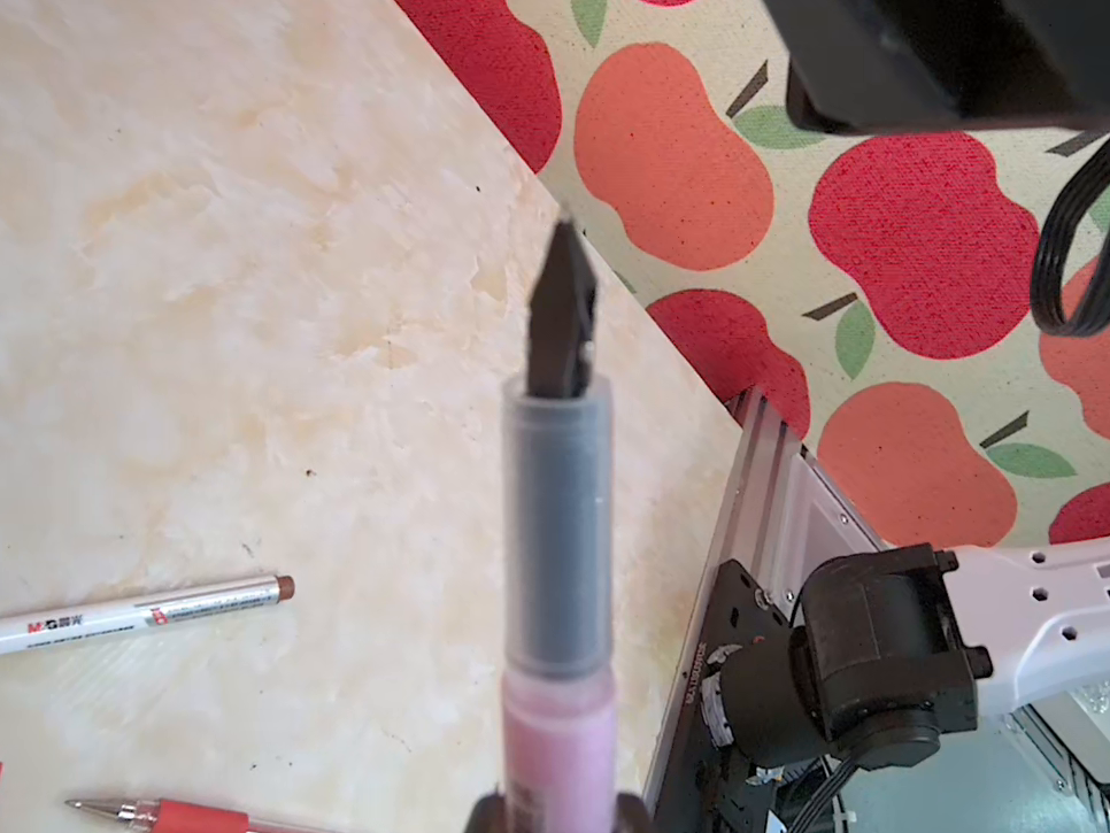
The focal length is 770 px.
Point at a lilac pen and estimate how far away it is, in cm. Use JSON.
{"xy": [559, 684], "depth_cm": 7.6}
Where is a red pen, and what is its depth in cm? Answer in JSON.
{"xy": [183, 823], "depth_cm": 24.5}
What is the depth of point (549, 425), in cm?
6.9
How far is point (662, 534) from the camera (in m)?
0.504
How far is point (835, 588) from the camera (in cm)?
38.6
